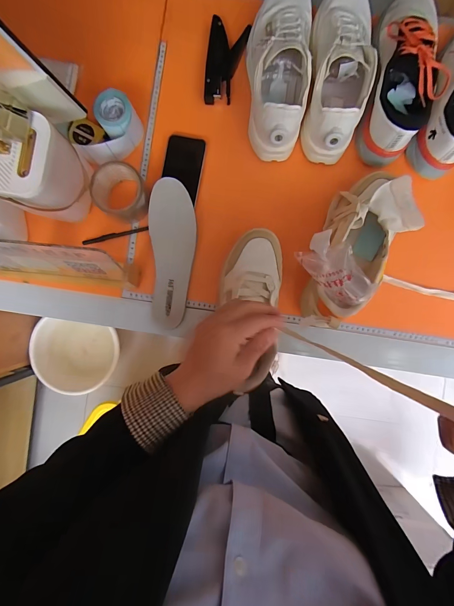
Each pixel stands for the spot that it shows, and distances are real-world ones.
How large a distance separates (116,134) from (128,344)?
949mm

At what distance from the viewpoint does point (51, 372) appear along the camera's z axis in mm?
1213

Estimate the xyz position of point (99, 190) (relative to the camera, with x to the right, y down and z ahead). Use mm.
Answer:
(-219, -193, 517)

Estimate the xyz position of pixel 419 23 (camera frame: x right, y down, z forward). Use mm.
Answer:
(302, -437, 470)

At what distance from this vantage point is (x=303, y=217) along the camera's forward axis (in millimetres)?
565

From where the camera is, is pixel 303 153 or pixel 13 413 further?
pixel 13 413

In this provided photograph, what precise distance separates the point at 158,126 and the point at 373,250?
1.487ft

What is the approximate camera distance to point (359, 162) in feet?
1.816

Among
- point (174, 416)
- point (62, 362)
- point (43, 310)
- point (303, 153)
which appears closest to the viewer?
point (174, 416)

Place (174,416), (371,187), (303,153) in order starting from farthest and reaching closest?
(303,153), (371,187), (174,416)

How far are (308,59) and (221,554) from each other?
24.20 inches

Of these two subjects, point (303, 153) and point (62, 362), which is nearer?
point (303, 153)

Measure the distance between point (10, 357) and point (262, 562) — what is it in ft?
3.925

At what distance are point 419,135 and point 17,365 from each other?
4.567 ft

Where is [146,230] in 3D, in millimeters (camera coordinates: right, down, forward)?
(-150, -135, 560)

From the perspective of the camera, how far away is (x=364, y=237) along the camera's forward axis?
0.525 metres

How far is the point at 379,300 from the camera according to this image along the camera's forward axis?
805mm

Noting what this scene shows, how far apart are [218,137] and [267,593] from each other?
616 mm

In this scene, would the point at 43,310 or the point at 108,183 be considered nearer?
the point at 108,183

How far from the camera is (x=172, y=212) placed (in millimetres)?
534

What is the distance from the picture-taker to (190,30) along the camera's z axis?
556 mm

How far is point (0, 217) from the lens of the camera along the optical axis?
0.504 meters

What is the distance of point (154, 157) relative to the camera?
1.858 ft
